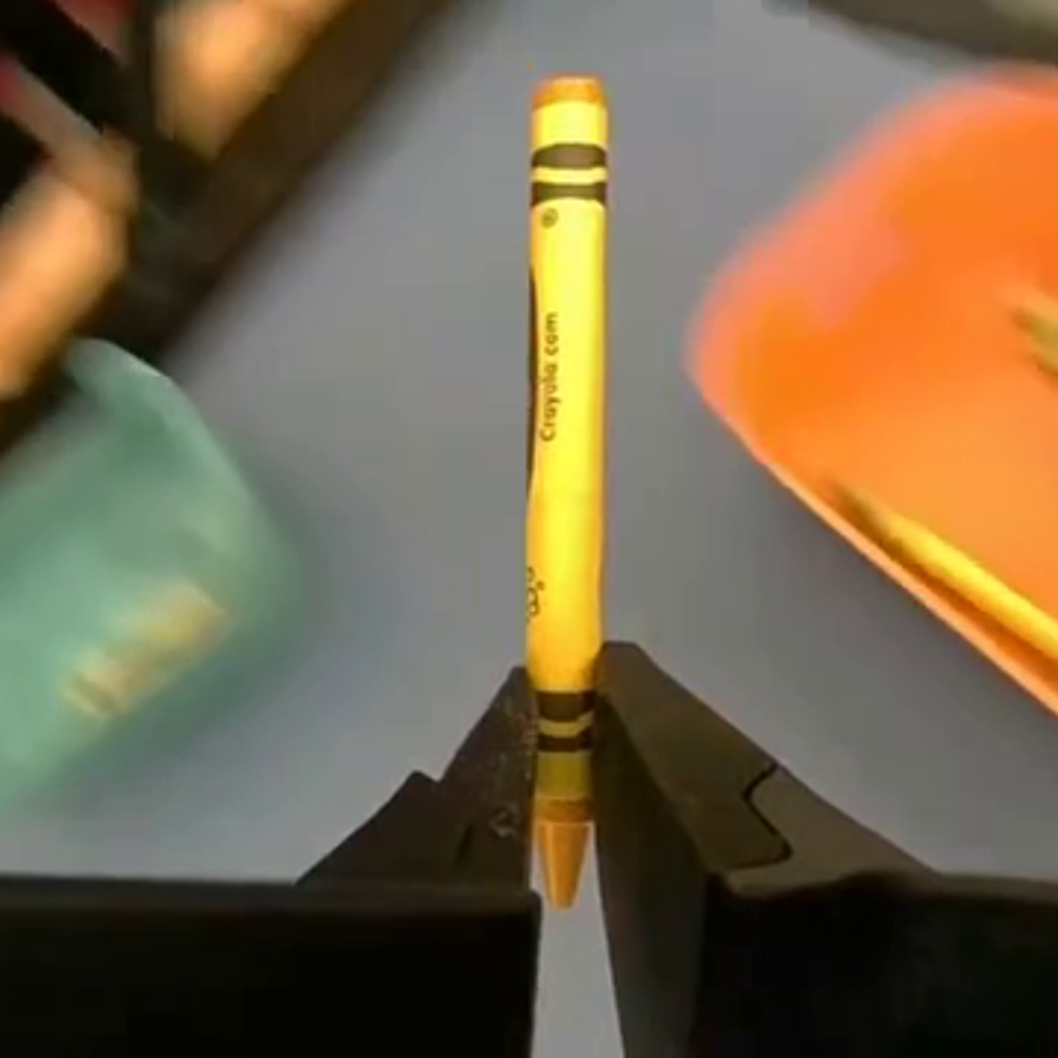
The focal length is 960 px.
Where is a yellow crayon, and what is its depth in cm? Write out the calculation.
Location: (571, 113)
Opposite edges: (562, 906), (569, 77)
Size in pixels = sqrt((569 - 562)^2 + (906 - 77)^2) = 829 px
True size: about 8.1 cm
Depth = focal length * true size / size in pixels = 960 * 8.1 / 829 = 9.4 cm
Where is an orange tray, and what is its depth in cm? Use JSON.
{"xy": [1035, 186], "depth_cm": 22.4}
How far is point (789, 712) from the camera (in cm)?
24.4
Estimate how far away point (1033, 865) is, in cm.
20.9
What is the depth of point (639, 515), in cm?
28.4
